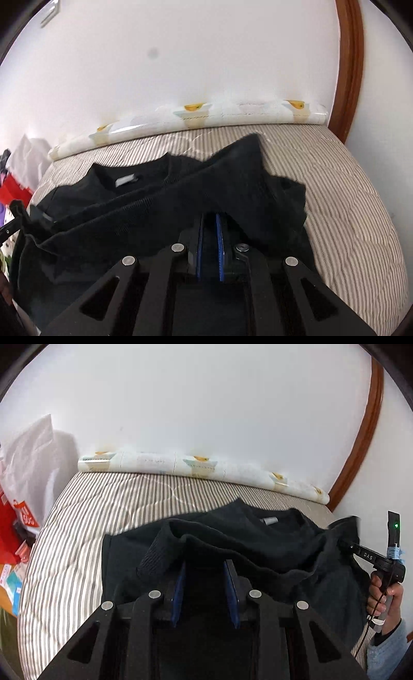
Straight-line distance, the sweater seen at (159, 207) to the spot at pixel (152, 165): 12 centimetres.
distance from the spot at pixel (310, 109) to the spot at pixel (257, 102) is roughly 14 centimetres
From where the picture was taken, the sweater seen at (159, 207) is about 14 centimetres away.
